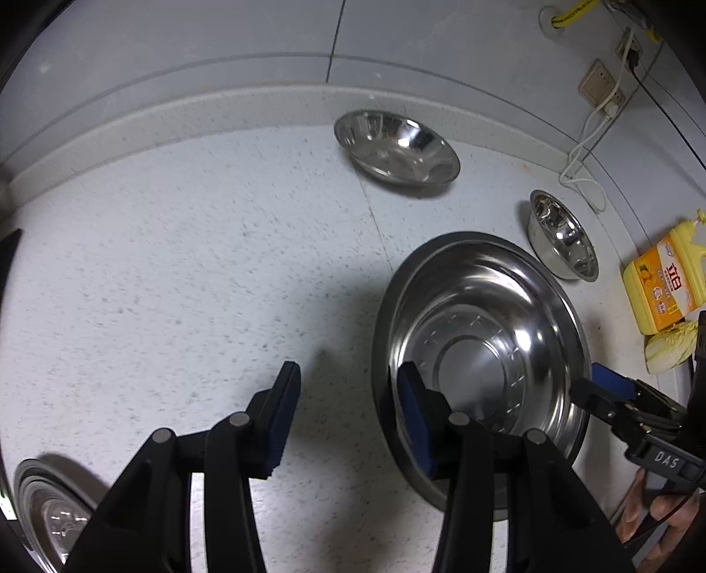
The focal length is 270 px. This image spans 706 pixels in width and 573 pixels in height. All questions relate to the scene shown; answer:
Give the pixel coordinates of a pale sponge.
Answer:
(671,346)

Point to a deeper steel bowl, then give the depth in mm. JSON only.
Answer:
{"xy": [563, 234], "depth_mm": 265}

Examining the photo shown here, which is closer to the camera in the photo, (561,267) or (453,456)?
(453,456)

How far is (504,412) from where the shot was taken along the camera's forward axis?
0.149 meters

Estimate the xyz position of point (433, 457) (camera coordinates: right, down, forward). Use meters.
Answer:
(0.024, 0.047, 0.066)

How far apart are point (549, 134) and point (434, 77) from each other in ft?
0.833

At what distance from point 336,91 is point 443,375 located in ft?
0.941

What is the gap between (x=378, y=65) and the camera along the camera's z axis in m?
0.214

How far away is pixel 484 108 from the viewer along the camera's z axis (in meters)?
0.273

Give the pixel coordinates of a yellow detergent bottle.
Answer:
[666,282]

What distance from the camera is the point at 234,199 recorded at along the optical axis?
0.185m

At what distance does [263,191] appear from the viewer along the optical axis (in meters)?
0.193

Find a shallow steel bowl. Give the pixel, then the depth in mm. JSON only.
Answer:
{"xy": [397, 148], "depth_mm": 252}

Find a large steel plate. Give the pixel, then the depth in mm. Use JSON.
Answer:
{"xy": [481, 348], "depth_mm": 167}

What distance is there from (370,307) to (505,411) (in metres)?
0.118

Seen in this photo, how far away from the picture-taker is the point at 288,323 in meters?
0.155

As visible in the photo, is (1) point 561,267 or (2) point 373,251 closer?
(2) point 373,251

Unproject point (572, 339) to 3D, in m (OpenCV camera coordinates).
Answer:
(0.154, 0.030, 0.140)

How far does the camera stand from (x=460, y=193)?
0.793ft

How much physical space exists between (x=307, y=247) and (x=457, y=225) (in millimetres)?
134

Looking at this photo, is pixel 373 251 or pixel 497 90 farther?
pixel 497 90

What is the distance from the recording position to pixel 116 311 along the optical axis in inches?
5.17
